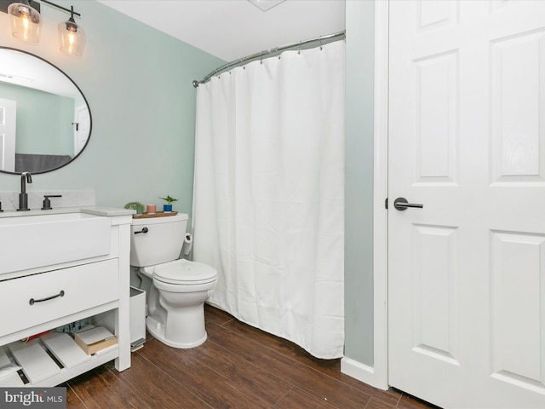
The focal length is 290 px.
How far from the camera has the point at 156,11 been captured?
197 centimetres

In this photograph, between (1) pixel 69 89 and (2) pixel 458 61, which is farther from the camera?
(1) pixel 69 89

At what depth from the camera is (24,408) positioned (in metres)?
1.19

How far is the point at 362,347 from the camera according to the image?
149 centimetres

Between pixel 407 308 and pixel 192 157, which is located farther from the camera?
pixel 192 157

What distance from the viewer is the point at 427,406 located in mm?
1323

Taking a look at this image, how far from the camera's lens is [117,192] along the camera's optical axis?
6.59ft

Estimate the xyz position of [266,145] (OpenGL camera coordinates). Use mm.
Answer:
(-43, 394, -1917)

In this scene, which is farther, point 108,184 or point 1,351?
point 108,184

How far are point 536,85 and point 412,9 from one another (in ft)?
2.04

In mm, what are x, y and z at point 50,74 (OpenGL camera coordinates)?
(-1328, 778, -1725)

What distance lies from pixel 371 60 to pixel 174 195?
1.73 metres

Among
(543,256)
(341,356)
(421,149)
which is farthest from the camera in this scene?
(341,356)

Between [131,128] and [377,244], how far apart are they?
183 cm

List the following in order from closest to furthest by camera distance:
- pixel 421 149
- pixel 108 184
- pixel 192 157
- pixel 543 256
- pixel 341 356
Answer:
pixel 543 256, pixel 421 149, pixel 341 356, pixel 108 184, pixel 192 157

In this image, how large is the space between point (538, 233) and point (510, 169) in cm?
26

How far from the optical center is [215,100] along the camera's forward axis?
229cm

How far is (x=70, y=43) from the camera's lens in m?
1.72

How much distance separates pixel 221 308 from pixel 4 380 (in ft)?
4.20

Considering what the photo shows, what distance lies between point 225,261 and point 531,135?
190 centimetres

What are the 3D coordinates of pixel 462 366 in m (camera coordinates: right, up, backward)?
(0.82, -0.70, -1.24)

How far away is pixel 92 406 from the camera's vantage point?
1.28 meters

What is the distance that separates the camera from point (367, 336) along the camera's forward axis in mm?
1468
